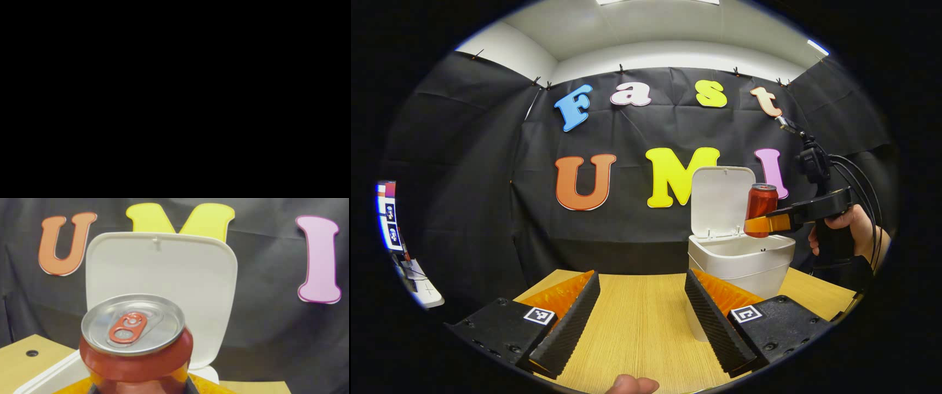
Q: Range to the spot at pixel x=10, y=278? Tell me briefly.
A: Close to 0.693 metres.
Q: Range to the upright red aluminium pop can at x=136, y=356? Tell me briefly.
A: Close to 0.079 metres.
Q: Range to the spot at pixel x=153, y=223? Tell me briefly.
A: Close to 0.558 metres.
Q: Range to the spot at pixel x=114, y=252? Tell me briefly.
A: Close to 0.218 metres.
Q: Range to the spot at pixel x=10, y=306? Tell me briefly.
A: Close to 0.730 metres.
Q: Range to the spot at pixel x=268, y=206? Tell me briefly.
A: Close to 0.466 metres.
